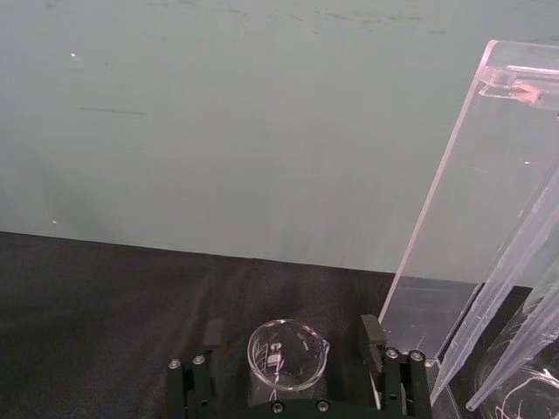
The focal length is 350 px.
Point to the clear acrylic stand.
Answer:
(467, 235)

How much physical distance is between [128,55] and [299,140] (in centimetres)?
30.9

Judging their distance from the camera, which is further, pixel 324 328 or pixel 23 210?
pixel 23 210

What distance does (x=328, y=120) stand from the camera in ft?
1.912

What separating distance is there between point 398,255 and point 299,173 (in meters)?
0.303

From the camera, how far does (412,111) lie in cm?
55.9

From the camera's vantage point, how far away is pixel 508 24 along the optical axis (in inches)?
18.63

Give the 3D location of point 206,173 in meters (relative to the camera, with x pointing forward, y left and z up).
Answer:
(0.664, 0.138, 0.072)

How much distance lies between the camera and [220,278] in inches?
10.53

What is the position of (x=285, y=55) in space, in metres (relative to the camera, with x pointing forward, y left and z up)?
(0.526, -0.011, 0.238)

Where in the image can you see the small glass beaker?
(288, 355)

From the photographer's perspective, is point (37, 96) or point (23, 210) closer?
point (37, 96)

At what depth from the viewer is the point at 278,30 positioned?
1.663 ft

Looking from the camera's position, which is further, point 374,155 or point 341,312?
point 374,155

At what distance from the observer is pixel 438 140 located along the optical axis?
584mm

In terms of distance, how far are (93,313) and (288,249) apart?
1.848 ft

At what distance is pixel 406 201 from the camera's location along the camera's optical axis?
666 millimetres

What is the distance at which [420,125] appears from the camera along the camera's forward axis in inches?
22.49

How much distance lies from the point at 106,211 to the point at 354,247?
1.775 feet
